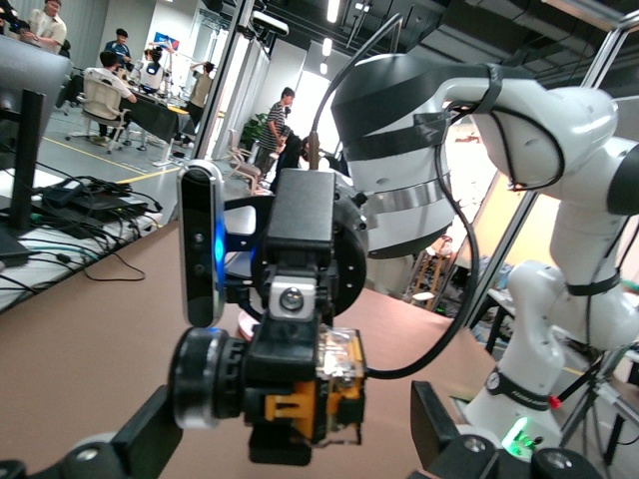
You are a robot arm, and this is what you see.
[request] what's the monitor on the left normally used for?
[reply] showing a computer's display
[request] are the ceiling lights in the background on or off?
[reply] the ceiling lights are on.
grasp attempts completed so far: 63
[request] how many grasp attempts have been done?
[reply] 63 grasp attempts
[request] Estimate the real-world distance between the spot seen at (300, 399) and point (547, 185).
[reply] 19.1 inches
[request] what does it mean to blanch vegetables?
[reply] boil them briefly, then cool in ice water
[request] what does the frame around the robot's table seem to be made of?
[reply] it looks like it's made of metal, probably aluminium.
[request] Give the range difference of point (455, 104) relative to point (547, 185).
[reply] -3.3 inches
